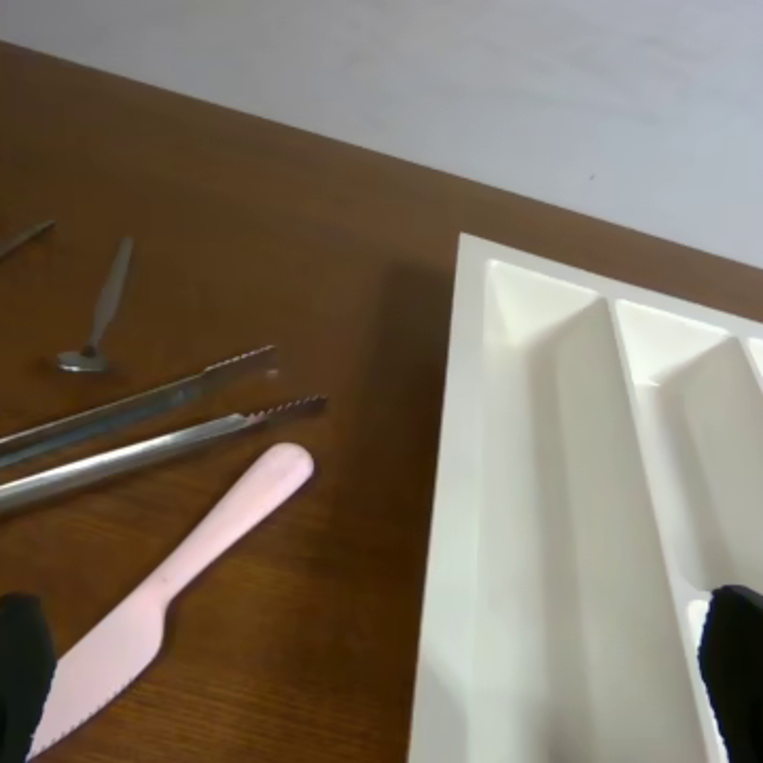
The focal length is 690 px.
Operator: distance left right from fingers to the pink knife @ (109, 658), in millimeters? A rough figure will do.
Robot: left by 88 mm
Operator: Tell me the along-axis distance from the gripper's tips to the pink knife @ (109, 658). In millimeters, please. A rough figure will do.
Robot: 90 mm
Operator: I'm the arm. In my wrist camera, how far is the pink knife @ (109, 658) above or below where I'm pointing, in millimeters? A rough figure will do.
Robot: down by 107 mm
Operator: side-to-side offset of the spoon @ (85, 361) from fingertips
In millimeters, please. A rough figure will do.
Robot: left by 138 mm
Operator: Advance the TCP 400 mm along its approach direction: would it remain short of the spoon @ (85, 361)? Return a boolean.
Robot: false
